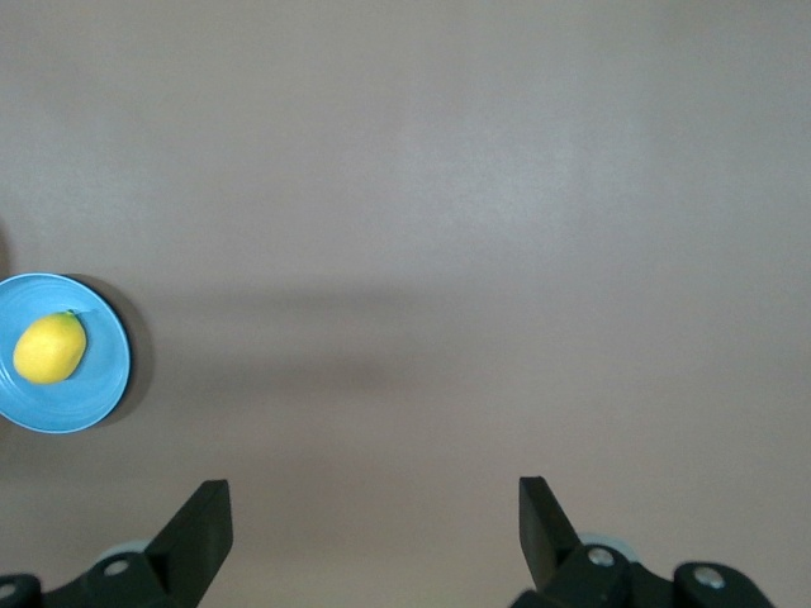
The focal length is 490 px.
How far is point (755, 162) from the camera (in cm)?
54.9
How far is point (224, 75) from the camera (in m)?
0.556
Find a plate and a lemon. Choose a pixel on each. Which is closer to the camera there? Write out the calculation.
Plate: pixel (102, 380), depth ≈ 60.1 cm
Lemon: pixel (50, 348), depth ≈ 54.6 cm
Depths: 54.6 < 60.1
Answer: lemon
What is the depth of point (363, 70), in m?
0.550
